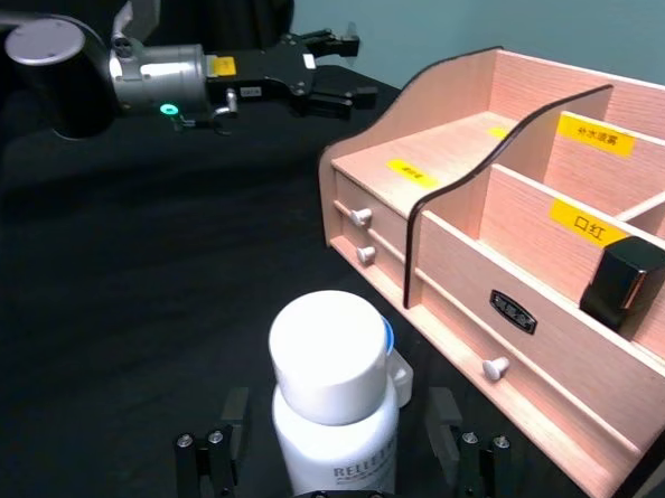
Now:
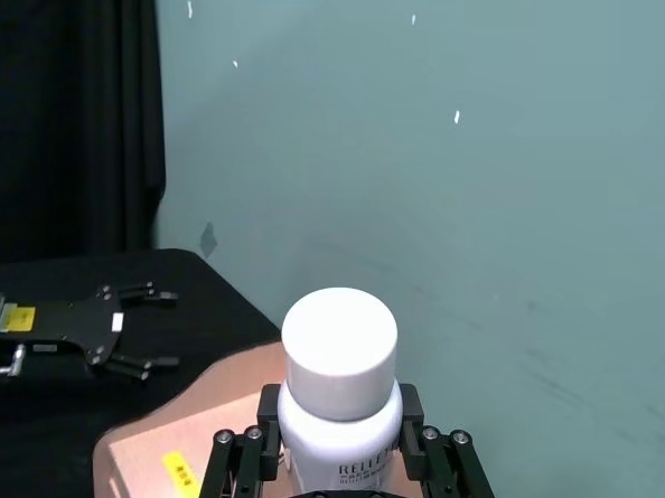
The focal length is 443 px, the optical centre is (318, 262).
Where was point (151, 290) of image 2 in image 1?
[331, 35]
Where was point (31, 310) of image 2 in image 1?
[230, 59]
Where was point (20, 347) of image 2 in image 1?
[230, 91]
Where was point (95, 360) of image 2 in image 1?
[300, 92]
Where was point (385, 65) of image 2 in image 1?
out of view
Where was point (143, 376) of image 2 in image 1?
[348, 103]
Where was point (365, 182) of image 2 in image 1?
out of view
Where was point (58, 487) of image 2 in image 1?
[284, 227]
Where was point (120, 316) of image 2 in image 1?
[310, 56]
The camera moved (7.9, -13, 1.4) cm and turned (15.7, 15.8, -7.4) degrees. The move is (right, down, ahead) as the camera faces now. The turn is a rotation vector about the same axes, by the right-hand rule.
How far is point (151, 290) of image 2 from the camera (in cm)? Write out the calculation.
Match in image 1: (331, 35)
Lens distortion: small
Without the rotation = (331, 35) rotated by (-15.7, -15.8, 7.4) degrees = (231, 165)
Parallax in y = 165 - 290 = -125 px
Pixels from centre = 165 - 262 = -97 px
Depth = (focal length * move down - pixels from centre * move ahead) / parallax = (443 * (-13) - (-97) * 1.4) / (-125) = (-5759 - (-135.8)) / (-125) = -5623.2 / (-125) = 45.0 cm
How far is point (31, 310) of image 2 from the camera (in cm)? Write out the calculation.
Match in image 1: (230, 59)
Lens distortion: small
Without the rotation = (230, 59) rotated by (-15.7, -15.8, 7.4) degrees = (127, 165)
Parallax in y = 165 - 310 = -145 px
Pixels from centre = 165 - 262 = -97 px
Depth = (focal length * move down - pixels from centre * move ahead) / parallax = (443 * (-13) - (-97) * 1.4) / (-145) = (-5759 - (-135.8)) / (-145) = -5623.2 / (-145) = 38.8 cm
